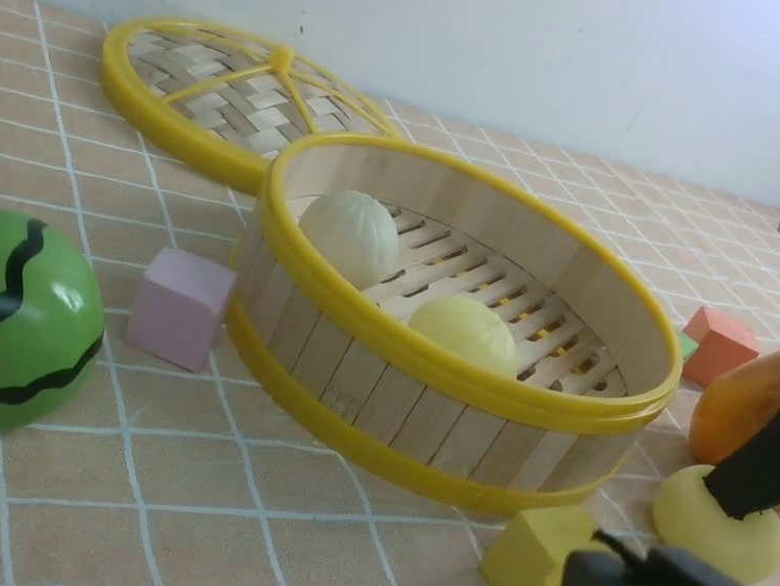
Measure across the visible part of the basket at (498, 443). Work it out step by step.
Physical size ≈ 19.3 cm
Edge pixels: (249, 223), (637, 434)
Size in the image = √((637 - 249)² + (434 - 223)²) = 442 px
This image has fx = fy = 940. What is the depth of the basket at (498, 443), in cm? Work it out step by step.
Distance from the camera = focal length × physical size / size in the image = 940 × 19.3 / 442 = 41.0 cm
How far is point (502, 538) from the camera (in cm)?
37.1
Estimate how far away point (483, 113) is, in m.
0.85
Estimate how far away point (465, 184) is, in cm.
54.7
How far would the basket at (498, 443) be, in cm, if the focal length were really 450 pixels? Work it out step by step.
Distance from the camera = focal length × physical size / size in the image = 450 × 19.3 / 442 = 19.6 cm
